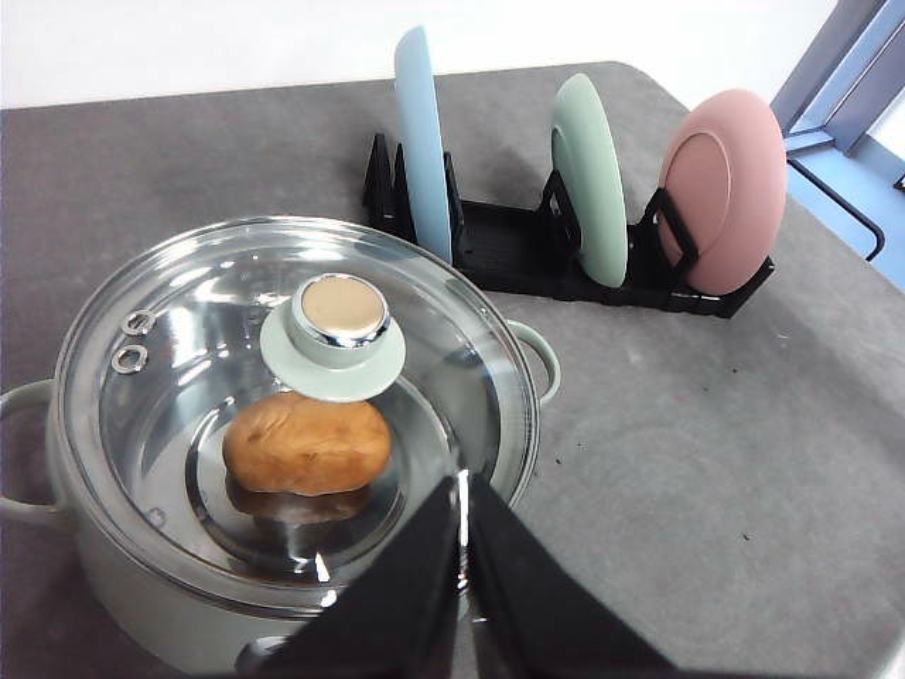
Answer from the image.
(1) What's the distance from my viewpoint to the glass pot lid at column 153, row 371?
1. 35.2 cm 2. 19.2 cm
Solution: 1. 35.2 cm
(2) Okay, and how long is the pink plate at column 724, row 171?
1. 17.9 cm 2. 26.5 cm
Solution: 1. 17.9 cm
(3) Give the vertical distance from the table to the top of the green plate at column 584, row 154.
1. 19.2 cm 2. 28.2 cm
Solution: 1. 19.2 cm
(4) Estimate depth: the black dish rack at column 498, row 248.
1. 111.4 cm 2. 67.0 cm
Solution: 2. 67.0 cm
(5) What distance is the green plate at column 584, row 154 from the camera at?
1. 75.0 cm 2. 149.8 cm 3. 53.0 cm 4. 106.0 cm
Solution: 3. 53.0 cm
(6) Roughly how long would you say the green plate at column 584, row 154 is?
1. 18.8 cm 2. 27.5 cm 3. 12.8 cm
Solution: 1. 18.8 cm
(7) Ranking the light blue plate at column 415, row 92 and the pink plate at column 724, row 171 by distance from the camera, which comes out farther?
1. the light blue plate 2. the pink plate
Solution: 2. the pink plate
